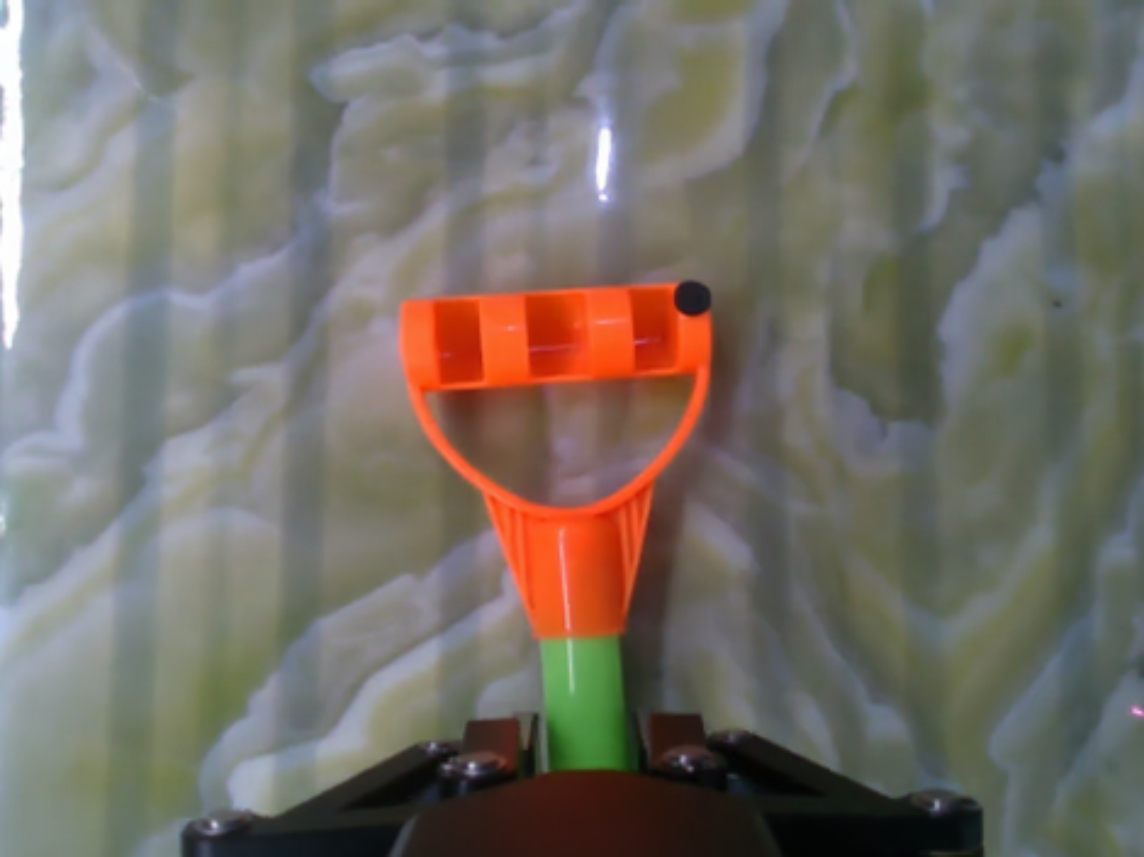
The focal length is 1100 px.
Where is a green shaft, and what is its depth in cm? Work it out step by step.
Location: (582, 709)
Endpoints: (543, 708), (623, 701)
Apparent span = sqrt((623 - 543)**2 + (708 - 701)**2) = 80 px
Actual span ~ 1.7 cm
Distance = focal length * actual span / apparent span = 1100 * 1.7 / 80 = 23.4 cm
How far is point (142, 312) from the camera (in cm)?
28.2
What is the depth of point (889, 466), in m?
0.289
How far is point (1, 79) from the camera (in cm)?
28.6
